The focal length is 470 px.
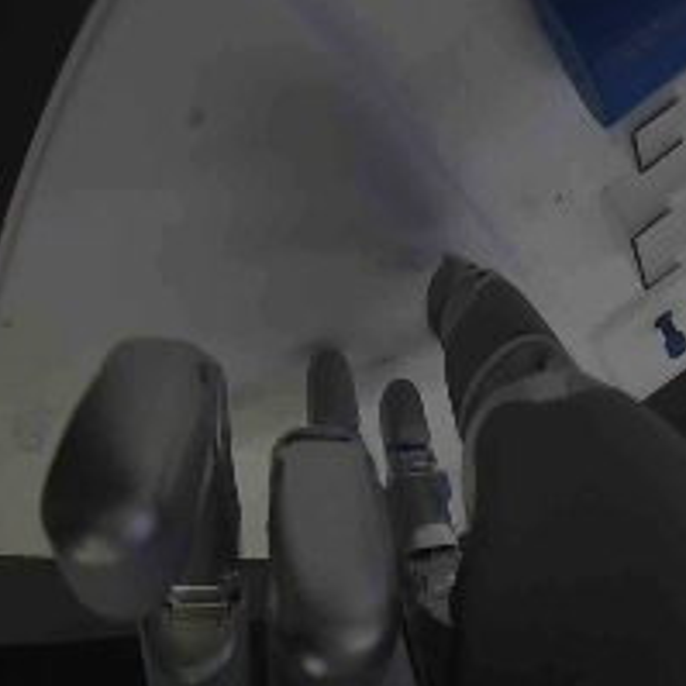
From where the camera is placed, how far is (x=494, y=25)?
10.4 centimetres

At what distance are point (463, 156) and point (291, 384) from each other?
80 millimetres

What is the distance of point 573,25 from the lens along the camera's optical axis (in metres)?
0.081

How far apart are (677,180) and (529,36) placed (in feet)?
0.239

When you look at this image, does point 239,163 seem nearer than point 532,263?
Yes

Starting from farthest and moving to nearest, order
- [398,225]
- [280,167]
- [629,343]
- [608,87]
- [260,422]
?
[629,343] → [260,422] → [398,225] → [280,167] → [608,87]

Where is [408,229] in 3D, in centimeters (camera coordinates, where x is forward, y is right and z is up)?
(12.9, 1.7, 2.5)

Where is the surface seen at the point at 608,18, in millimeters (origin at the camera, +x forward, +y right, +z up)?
(77, 48, 56)

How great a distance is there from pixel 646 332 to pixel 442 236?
0.551ft

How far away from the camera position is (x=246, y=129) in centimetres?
9.8

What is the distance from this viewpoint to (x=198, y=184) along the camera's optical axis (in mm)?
103

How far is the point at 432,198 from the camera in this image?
124 millimetres

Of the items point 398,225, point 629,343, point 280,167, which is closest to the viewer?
point 280,167

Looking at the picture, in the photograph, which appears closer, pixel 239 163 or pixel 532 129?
pixel 239 163

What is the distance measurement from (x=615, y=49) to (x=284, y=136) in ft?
0.229

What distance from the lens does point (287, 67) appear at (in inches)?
3.61

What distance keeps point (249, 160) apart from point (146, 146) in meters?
0.022

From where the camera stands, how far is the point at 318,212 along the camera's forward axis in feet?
0.384

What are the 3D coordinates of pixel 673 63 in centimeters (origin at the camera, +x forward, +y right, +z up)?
(7.8, 6.6, 5.3)

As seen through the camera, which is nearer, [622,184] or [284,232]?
[284,232]

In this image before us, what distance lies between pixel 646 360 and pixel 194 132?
0.906 ft

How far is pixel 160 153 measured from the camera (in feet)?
0.313

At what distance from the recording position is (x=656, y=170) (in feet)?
0.420
